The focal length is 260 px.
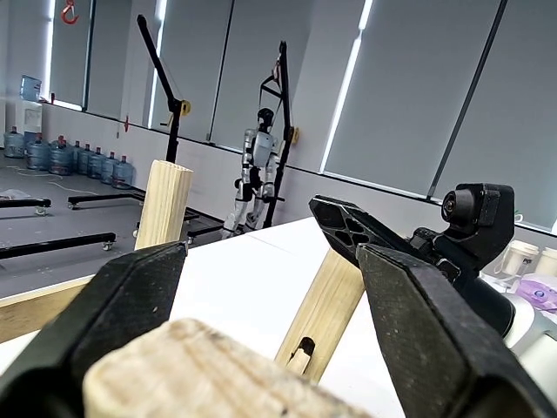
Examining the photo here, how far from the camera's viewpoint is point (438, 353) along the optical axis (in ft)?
0.18

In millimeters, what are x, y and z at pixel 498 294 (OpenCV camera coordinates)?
(148, 45, 178)

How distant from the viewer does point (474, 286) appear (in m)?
0.16

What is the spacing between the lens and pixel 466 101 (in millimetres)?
1856

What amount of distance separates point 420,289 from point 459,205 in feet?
0.43

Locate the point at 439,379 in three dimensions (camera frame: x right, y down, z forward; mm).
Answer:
(33, 31, 53)

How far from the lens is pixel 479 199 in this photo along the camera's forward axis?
6.16 inches

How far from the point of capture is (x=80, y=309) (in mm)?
54

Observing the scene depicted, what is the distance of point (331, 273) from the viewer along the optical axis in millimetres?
174

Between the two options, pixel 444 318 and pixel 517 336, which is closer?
pixel 444 318

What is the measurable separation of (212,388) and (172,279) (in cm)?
4.5

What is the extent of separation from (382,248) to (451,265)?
0.10m

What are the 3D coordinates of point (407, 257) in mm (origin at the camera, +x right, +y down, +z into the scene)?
(39, 9, 80)

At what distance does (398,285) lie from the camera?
2.78 inches

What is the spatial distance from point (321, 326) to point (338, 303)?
20 millimetres

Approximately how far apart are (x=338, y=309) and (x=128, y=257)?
0.452 feet

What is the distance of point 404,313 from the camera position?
67mm

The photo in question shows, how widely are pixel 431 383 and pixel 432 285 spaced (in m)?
0.02

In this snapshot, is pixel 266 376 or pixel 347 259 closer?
pixel 266 376

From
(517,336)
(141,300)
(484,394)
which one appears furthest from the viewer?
(517,336)

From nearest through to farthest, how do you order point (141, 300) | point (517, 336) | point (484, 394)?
1. point (484, 394)
2. point (141, 300)
3. point (517, 336)

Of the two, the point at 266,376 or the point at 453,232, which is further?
the point at 453,232

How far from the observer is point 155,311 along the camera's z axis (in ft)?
0.25
